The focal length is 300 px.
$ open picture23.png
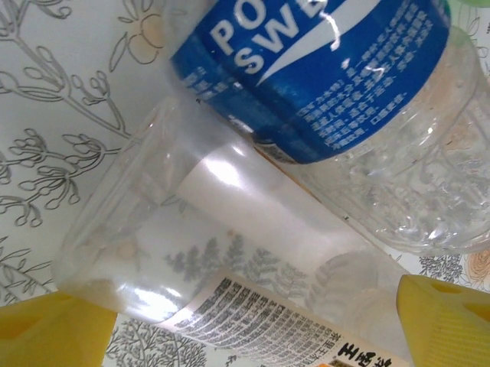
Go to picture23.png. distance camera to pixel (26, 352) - 6 cm
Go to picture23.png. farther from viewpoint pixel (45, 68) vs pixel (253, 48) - Pixel (45, 68)
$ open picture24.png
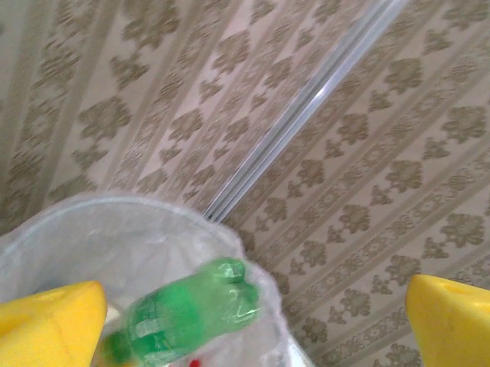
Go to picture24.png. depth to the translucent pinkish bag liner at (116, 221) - 32 cm
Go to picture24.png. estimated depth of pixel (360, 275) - 66 cm
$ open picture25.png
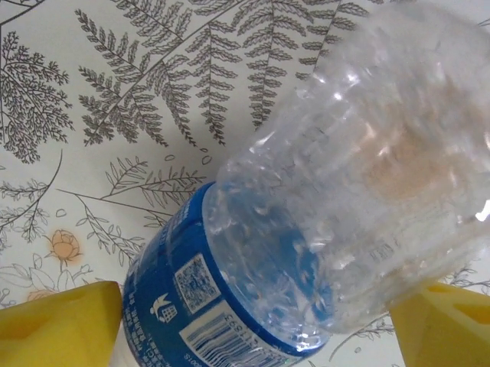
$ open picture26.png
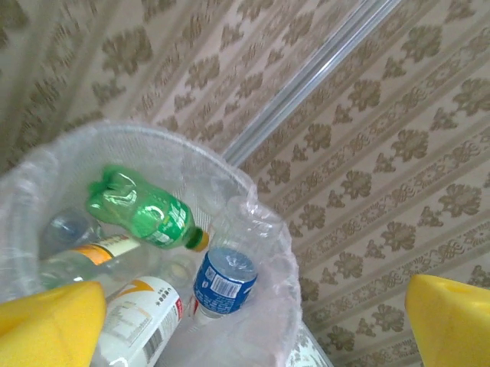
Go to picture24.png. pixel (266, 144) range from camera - 72 cm
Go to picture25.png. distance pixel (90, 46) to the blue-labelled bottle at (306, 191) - 10 cm
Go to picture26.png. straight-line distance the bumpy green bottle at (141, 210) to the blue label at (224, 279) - 11 cm
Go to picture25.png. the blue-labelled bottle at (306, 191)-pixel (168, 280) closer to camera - Pixel (168, 280)
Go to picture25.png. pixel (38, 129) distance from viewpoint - 14 cm
